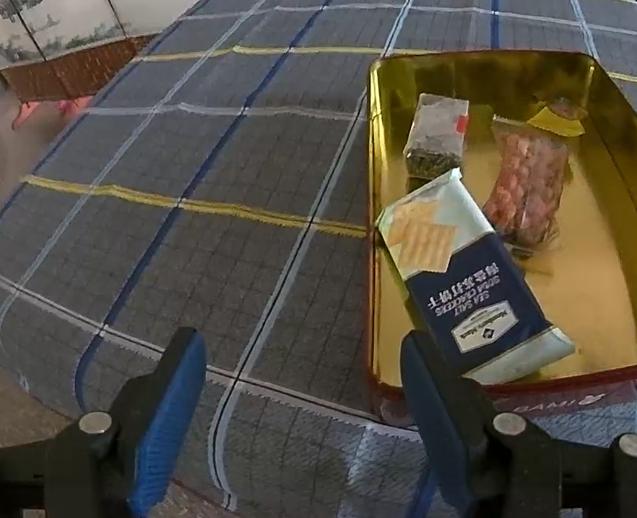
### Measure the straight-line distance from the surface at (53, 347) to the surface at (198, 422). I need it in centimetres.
12.4 centimetres

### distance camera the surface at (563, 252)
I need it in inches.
9.1 inches

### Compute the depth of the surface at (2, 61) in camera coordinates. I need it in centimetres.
159.8 centimetres

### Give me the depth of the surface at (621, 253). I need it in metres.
0.222 metres

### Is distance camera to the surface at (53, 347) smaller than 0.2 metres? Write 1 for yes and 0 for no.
0

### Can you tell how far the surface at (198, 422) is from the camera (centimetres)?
21.2 centimetres

